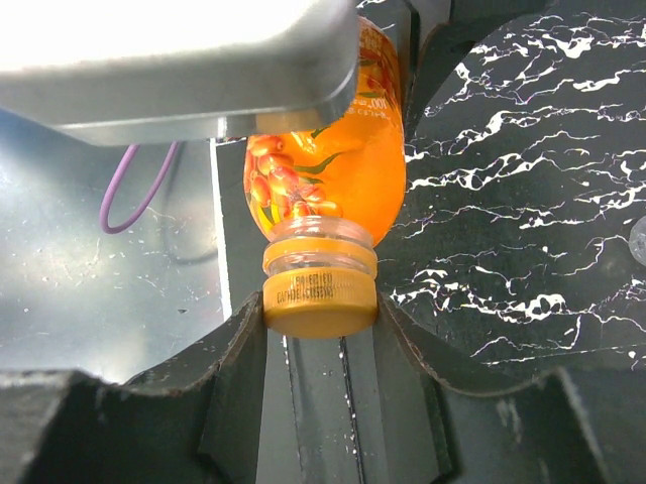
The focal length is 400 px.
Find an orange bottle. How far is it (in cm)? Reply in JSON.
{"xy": [324, 189], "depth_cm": 13.5}
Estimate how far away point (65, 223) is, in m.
0.495
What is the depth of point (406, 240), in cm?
45.2
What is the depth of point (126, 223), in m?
0.439
